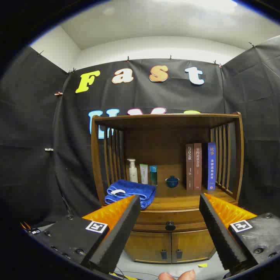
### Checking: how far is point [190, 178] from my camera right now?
roughly 0.552m

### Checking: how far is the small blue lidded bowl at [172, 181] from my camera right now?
roughly 0.612m

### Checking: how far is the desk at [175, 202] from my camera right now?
roughly 0.445m

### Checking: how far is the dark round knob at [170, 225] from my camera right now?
roughly 0.356m

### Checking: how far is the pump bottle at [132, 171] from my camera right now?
roughly 0.664m

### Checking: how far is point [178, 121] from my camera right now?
roughly 0.502m

